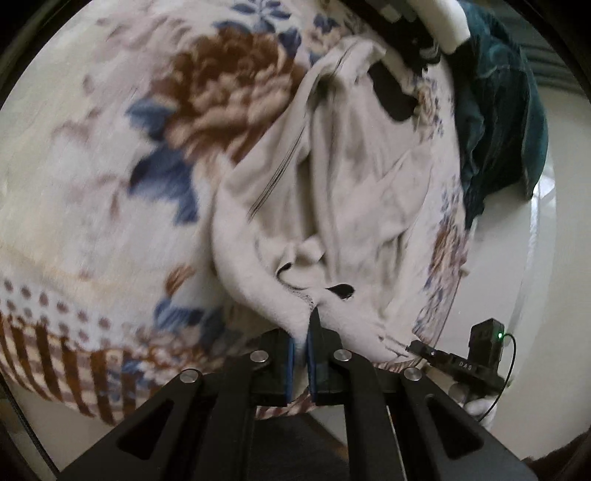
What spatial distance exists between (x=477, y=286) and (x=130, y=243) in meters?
1.10

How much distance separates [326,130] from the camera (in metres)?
0.16

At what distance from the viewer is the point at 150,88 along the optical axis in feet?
0.32

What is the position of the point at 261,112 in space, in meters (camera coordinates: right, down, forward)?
(-0.028, -0.108, 0.153)

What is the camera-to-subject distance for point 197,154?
13.4cm

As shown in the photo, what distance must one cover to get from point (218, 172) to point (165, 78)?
0.277ft

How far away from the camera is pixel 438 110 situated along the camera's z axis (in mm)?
363

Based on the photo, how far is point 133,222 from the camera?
118 mm

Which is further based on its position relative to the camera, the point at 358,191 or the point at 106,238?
the point at 358,191

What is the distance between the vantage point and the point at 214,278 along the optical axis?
16.2 centimetres

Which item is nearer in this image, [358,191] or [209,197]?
[209,197]

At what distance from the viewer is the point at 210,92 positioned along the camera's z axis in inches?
4.94

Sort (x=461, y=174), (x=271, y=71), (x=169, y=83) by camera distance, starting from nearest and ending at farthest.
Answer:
(x=169, y=83) → (x=271, y=71) → (x=461, y=174)

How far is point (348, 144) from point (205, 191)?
12.3 cm

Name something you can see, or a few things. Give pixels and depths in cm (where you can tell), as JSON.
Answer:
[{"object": "beige garment", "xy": [332, 207], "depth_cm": 18.6}, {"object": "floral blanket", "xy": [110, 177], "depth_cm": 10.0}, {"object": "dark teal cloth", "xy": [498, 122]}]

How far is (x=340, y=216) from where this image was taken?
202 millimetres

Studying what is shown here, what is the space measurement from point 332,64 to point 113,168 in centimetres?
17.6

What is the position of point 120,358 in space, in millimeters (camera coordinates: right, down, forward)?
(-140, 87, 122)
